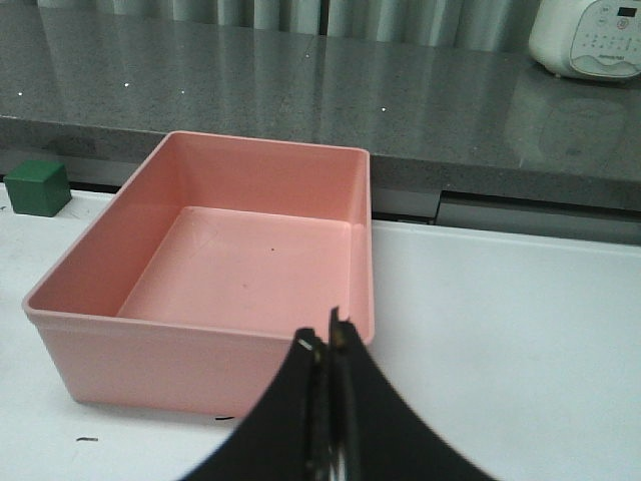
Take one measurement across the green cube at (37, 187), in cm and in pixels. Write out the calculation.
Physical size ≈ 6.6 cm
Opposite edges: (37, 160), (37, 214)
Size in pixels = 214 - 160 = 54 px
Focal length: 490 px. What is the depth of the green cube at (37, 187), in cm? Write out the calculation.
Distance from the camera = focal length * physical size / size in pixels = 490 * 6.6 / 54 = 59.9 cm
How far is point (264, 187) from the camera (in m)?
0.613
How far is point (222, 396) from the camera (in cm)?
37.1
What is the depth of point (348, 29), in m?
1.132
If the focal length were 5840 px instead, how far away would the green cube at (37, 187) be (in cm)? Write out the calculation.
Distance from the camera = focal length * physical size / size in pixels = 5840 * 6.6 / 54 = 713.8 cm
